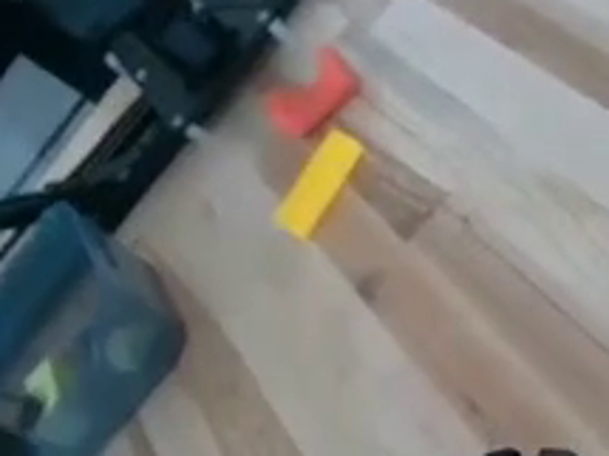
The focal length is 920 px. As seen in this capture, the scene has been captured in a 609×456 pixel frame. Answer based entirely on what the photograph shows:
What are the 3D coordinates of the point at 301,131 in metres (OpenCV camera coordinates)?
(0.001, -0.067, 0.678)

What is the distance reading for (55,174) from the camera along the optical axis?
0.94 metres

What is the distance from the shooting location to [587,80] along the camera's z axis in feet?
1.70

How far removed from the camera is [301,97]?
0.69 m

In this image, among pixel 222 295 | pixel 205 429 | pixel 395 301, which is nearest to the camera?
pixel 395 301

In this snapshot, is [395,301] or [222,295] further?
[222,295]

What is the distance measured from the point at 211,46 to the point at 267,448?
35.1cm

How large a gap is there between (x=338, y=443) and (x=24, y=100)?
30.83 inches

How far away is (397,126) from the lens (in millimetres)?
617

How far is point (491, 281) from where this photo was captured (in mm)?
498

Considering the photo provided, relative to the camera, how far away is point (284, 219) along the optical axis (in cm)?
63.9

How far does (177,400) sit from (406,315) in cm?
19.8

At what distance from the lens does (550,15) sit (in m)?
0.57

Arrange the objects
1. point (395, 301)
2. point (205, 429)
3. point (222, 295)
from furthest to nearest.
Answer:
point (222, 295) > point (205, 429) > point (395, 301)

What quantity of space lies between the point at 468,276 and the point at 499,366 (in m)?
0.07

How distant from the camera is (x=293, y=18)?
0.78m

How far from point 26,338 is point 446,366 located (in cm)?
41.7

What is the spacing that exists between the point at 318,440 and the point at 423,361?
81 millimetres

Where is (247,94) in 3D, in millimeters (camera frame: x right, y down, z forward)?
(-42, -104, 768)

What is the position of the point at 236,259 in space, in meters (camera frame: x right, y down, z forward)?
(-0.046, 0.024, 0.675)

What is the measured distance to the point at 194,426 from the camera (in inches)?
24.34
